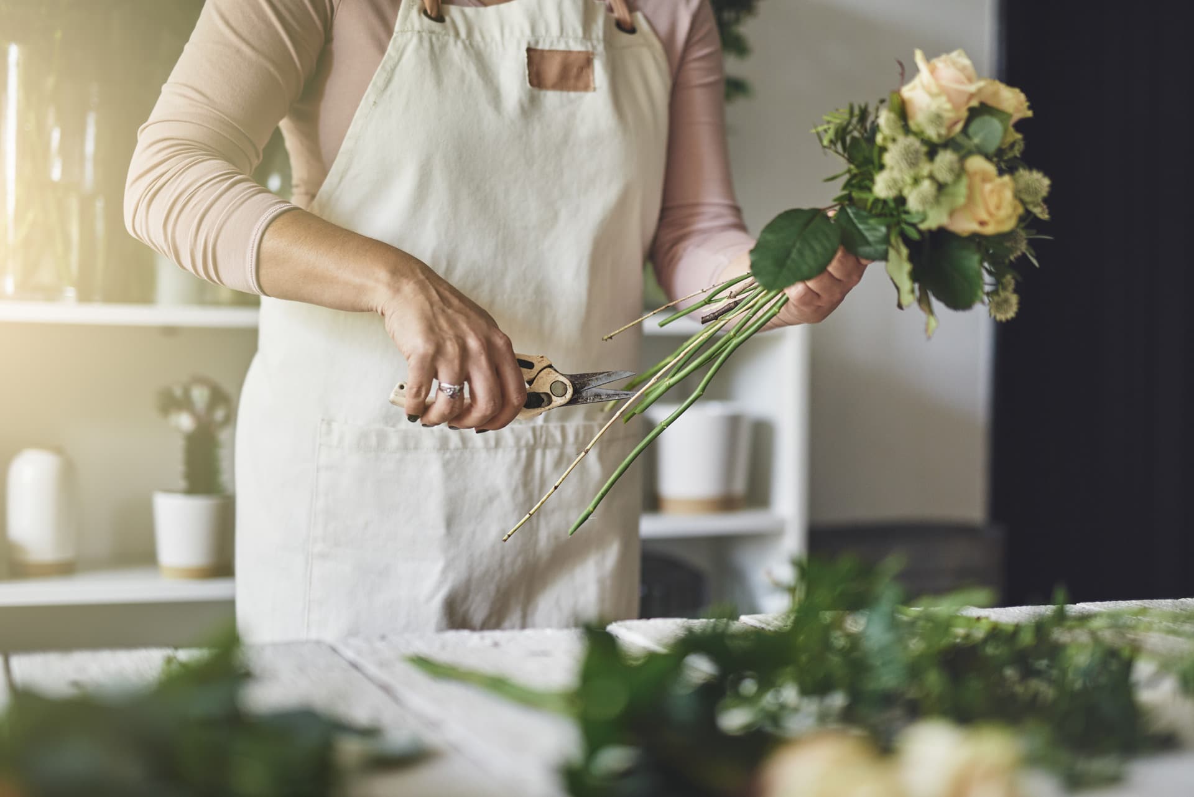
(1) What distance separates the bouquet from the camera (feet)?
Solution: 3.5 feet, roughly.
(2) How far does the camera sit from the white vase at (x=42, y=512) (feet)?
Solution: Roughly 6.1 feet.
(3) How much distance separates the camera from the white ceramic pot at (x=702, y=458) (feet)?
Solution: The white ceramic pot at (x=702, y=458) sits about 6.7 feet away.
